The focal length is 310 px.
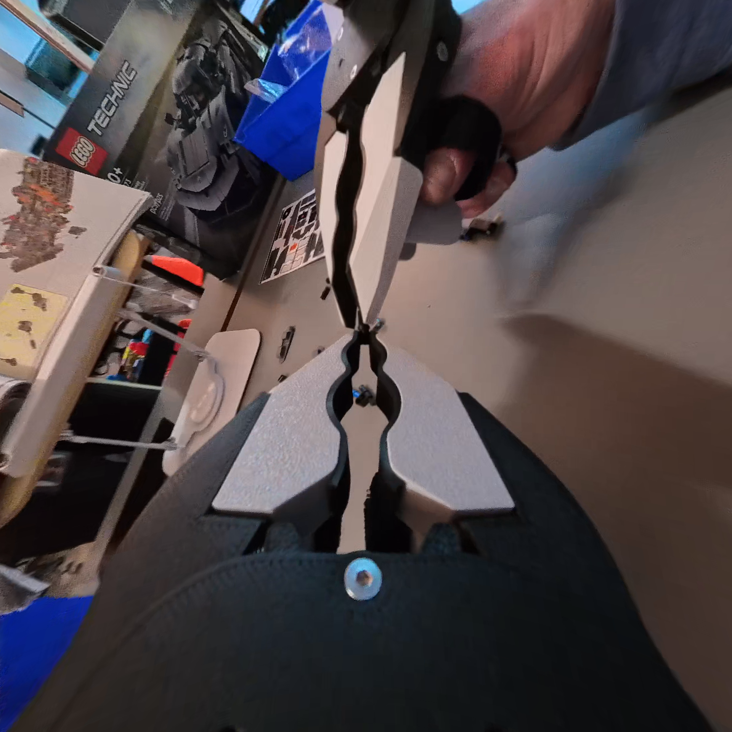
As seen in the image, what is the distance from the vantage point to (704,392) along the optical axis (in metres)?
0.15

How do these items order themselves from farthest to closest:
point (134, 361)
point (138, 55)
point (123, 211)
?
point (134, 361) → point (138, 55) → point (123, 211)

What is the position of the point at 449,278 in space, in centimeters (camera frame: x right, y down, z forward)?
(7.1, -7.4, 25.9)

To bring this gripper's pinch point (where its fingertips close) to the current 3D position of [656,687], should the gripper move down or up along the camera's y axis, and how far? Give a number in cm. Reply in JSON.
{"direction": "down", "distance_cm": 5.9}

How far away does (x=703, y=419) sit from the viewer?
143mm

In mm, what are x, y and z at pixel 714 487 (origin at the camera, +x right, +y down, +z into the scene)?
(152, 53, 134)

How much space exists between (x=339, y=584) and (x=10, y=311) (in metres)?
0.43

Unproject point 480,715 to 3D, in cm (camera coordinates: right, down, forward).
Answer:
(1.4, 4.2, 3.7)

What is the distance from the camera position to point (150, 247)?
111.96 inches

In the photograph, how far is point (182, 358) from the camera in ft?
1.91

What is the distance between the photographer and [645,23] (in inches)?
5.43

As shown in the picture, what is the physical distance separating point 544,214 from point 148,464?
635mm

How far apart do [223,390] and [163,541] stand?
1.332 feet

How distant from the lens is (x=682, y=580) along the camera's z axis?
131 millimetres

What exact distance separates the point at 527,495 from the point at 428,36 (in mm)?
148

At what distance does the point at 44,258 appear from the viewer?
320 millimetres

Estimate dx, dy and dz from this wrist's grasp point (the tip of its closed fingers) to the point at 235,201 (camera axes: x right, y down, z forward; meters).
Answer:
(-0.229, -0.275, 0.389)

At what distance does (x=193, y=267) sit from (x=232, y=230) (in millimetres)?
2869

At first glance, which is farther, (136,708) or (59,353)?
(59,353)

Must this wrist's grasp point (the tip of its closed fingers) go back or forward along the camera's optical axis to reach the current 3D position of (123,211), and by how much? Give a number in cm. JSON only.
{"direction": "forward", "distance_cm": 20.0}

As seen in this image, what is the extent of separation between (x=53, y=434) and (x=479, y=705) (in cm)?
40.4

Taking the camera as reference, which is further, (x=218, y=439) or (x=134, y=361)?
(x=134, y=361)

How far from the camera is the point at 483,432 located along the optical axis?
0.08 metres

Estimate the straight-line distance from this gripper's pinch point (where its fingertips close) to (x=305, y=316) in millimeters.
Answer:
241

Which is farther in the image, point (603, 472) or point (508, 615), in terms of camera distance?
point (603, 472)

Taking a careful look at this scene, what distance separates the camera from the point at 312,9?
1.503ft

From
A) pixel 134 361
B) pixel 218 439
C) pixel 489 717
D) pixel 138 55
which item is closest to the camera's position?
pixel 489 717
